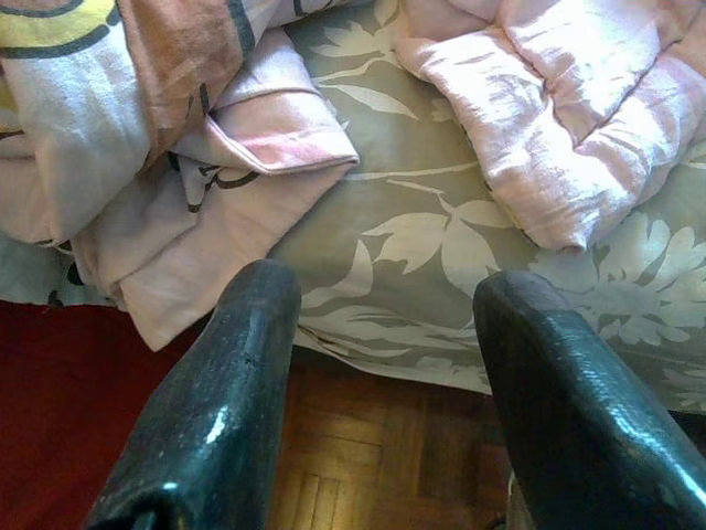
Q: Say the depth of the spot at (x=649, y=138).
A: Approximately 0.197 m.
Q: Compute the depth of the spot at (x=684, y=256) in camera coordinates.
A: Approximately 0.216 m.
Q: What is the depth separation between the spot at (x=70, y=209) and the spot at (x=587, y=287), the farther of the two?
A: Approximately 0.036 m.
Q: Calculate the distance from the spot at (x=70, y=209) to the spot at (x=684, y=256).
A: Approximately 0.291 m.
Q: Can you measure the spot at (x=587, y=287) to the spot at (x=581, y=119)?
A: Approximately 0.087 m.
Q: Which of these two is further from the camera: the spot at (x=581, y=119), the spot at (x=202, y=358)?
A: The spot at (x=581, y=119).
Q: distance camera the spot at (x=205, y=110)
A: Approximately 0.214 m.
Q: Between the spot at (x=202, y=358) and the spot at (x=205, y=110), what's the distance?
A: Approximately 0.183 m.
